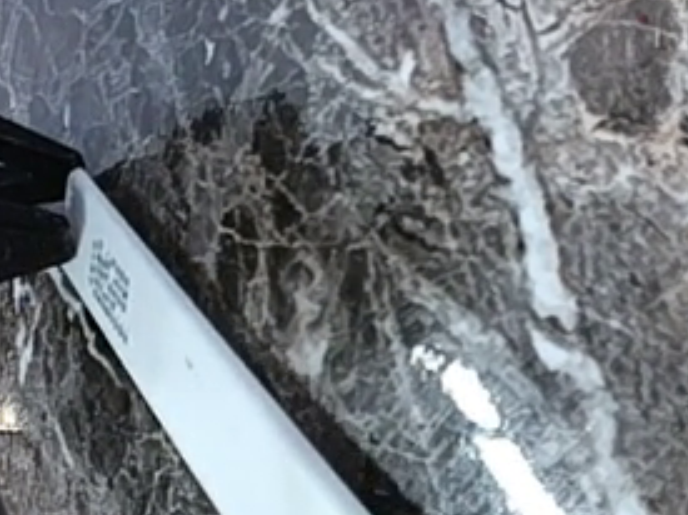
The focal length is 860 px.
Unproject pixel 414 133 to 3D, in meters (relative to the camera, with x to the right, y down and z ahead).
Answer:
(0.010, -0.018, 0.125)

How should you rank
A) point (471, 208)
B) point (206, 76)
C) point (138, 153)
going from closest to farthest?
point (471, 208), point (206, 76), point (138, 153)

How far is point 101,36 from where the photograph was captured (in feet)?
0.745

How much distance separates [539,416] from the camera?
0.102m

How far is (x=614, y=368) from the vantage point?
95 mm

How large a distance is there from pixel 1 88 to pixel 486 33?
0.791 feet

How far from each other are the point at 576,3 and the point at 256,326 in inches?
3.11

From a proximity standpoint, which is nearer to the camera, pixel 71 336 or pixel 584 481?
pixel 584 481

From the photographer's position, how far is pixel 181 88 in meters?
0.184

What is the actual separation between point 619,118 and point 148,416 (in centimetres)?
12.2

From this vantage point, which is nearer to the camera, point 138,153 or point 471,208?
point 471,208

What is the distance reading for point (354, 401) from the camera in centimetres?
12.9

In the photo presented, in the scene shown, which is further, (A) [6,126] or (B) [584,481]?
(A) [6,126]

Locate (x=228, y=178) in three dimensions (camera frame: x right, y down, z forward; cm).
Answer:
(-2.2, -1.5, 16.4)

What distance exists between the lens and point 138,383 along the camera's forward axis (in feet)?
0.583

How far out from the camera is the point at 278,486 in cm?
13.4

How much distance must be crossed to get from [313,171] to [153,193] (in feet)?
0.192

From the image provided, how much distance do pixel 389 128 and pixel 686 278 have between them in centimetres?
5.6

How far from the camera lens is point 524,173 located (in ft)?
0.356

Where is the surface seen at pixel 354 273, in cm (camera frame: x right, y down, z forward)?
(0.2, 0.3, 13.3)

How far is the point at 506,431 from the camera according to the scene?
0.106 metres

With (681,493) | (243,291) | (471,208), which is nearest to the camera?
(681,493)

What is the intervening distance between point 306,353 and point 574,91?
2.45 inches
